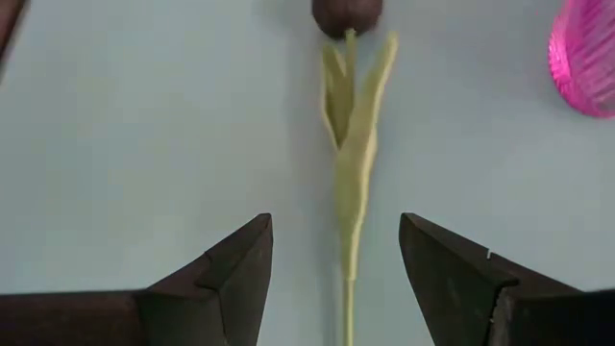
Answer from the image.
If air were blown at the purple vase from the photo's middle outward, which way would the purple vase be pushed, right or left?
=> Right
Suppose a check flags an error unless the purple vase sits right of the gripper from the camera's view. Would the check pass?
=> Yes
